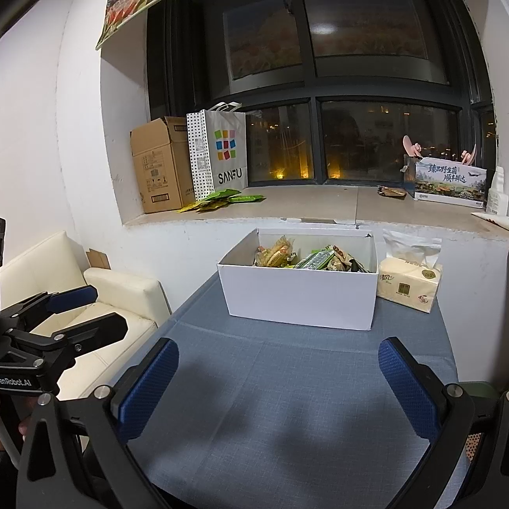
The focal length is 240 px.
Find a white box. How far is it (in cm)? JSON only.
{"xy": [333, 299], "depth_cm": 39.2}
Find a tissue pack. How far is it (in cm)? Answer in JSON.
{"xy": [407, 283], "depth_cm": 41.8}
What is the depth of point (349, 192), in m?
0.85
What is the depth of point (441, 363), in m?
0.30
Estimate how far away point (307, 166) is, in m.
1.06
